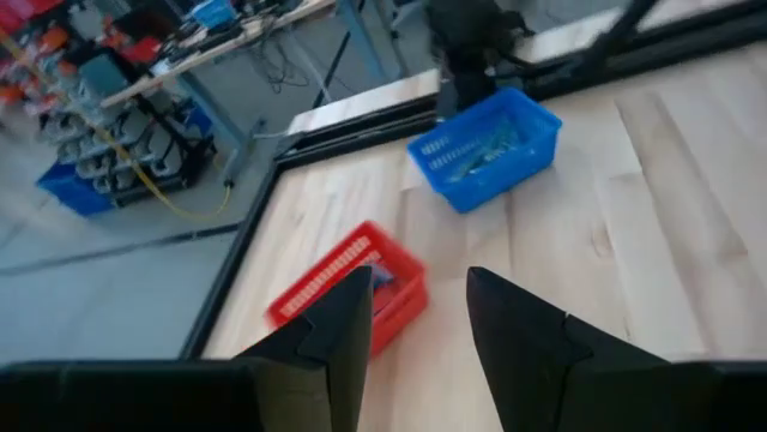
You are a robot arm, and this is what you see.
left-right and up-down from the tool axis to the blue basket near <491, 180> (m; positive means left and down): -0.104, 0.049
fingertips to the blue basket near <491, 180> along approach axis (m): 0.317
